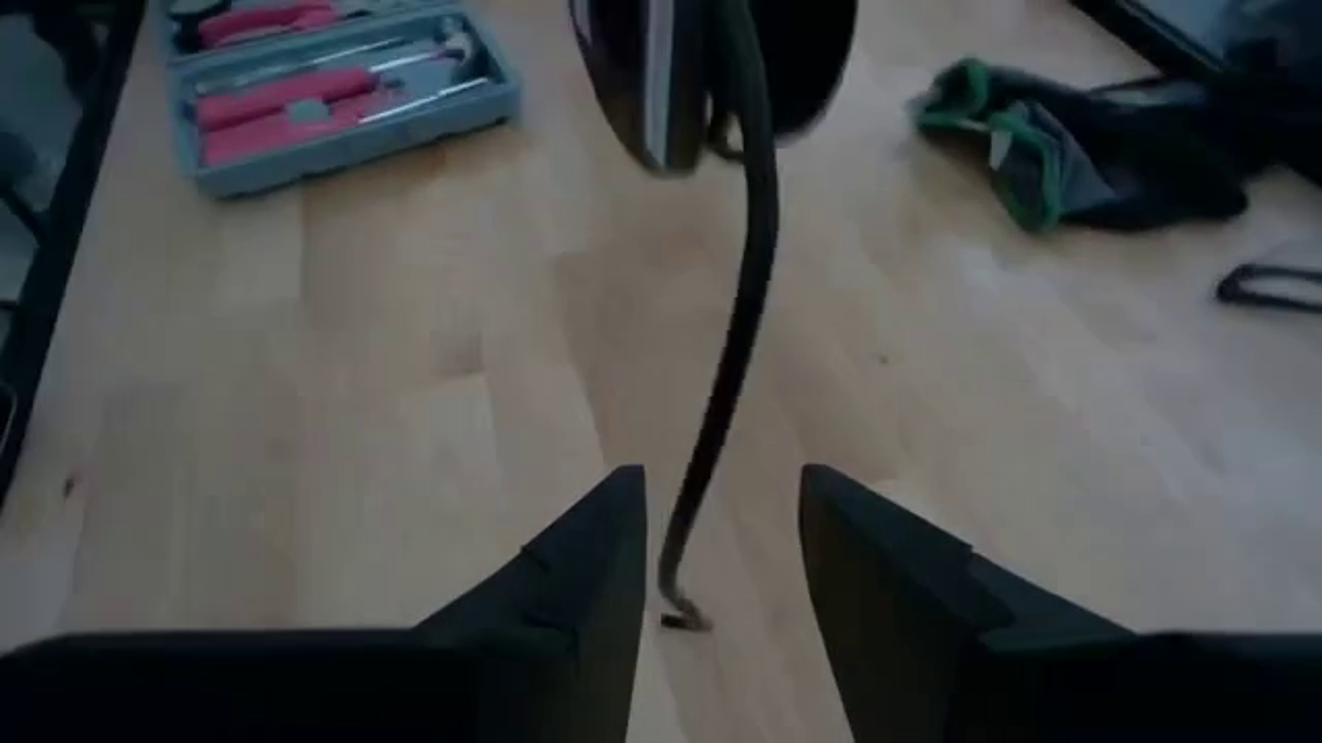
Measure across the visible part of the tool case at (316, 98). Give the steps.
Real size ≈ 21.8 cm
Endpoints: (172, 98), (519, 98)
Apparent size = 519 - 172 = 347 px
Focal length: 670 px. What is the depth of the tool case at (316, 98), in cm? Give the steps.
Distance = focal length * real size / apparent size = 670 * 21.8 / 347 = 42.1 cm
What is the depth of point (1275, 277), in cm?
37.1
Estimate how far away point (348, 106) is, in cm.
42.8
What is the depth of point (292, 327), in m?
0.342
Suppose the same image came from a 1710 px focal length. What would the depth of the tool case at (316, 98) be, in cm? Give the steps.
Distance = focal length * real size / apparent size = 1710 * 21.8 / 347 = 107.4 cm
